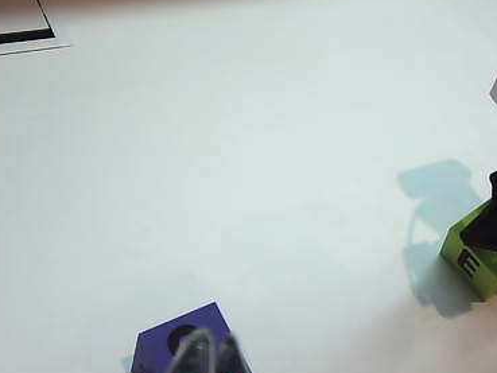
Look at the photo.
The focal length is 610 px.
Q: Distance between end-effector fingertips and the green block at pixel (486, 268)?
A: 42.6 cm
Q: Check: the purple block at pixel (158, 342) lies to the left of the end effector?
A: Yes
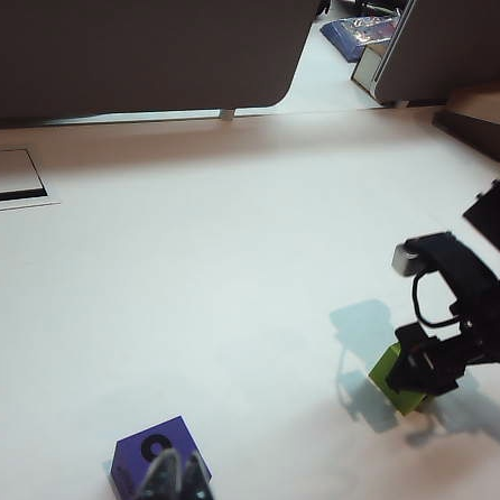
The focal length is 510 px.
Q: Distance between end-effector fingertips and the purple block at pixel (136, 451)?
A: 28.2 cm
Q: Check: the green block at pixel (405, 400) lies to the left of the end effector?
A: No
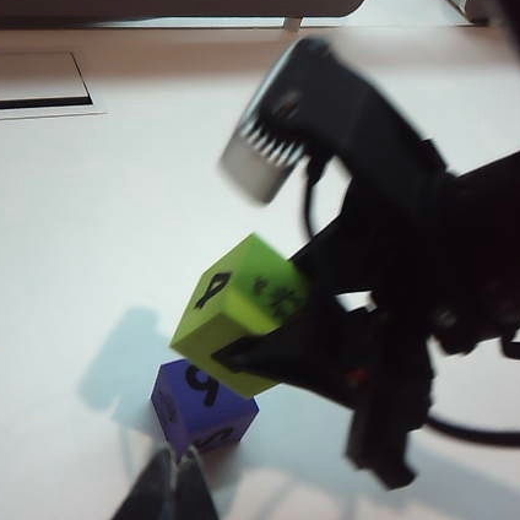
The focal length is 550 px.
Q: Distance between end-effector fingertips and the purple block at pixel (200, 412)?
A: 26.3 cm
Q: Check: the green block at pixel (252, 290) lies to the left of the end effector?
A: No
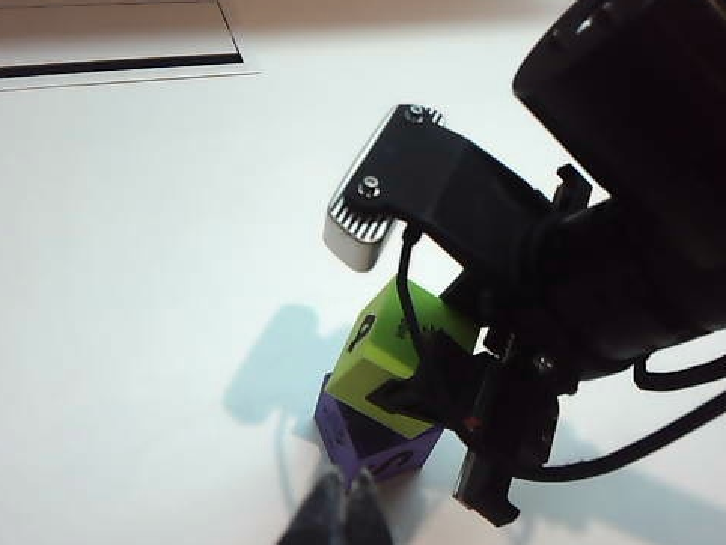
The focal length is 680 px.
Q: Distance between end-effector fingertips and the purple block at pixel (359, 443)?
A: 26.8 cm
